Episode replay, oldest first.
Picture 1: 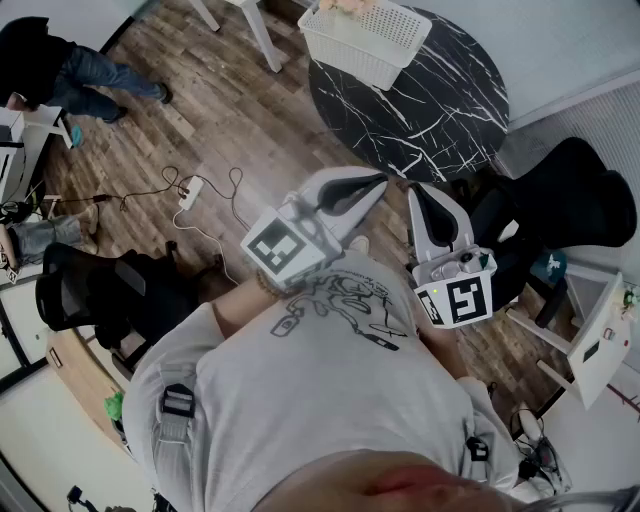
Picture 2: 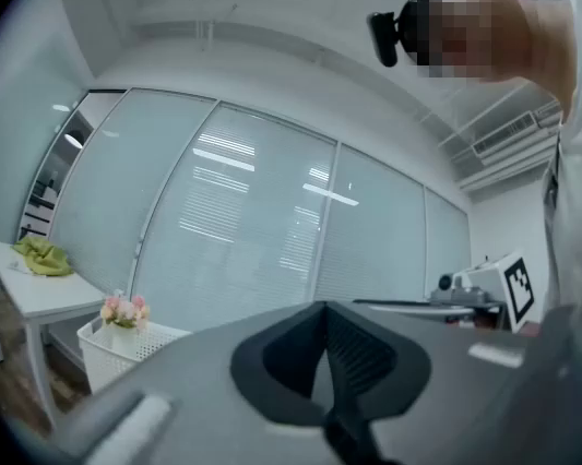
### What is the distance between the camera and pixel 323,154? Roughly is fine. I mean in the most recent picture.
Around 1248 mm.

